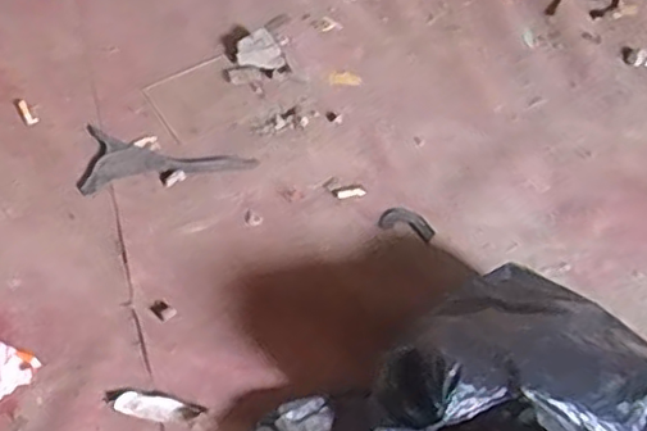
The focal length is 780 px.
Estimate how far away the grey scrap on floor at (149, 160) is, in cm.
97.5
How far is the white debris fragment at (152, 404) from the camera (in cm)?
81.3
